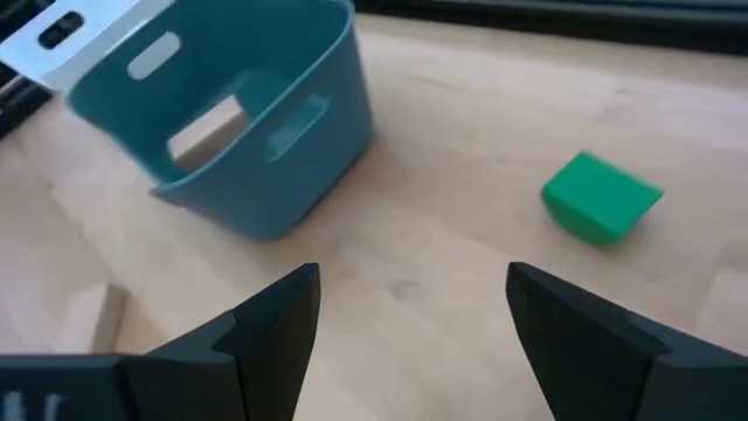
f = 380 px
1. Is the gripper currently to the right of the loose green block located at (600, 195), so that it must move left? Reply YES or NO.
NO
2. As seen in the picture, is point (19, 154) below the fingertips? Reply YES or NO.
NO
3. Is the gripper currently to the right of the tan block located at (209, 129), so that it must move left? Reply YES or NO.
YES
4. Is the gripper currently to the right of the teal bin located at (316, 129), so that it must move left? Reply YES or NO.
YES
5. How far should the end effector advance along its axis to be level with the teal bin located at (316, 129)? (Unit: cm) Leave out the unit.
10.7
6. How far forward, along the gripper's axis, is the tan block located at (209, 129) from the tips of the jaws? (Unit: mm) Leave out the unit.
178
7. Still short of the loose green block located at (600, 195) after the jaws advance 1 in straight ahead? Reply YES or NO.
YES
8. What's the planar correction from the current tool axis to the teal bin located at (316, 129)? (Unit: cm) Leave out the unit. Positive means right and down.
[-4.2, -2.6]
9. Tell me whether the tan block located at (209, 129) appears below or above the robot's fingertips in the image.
above
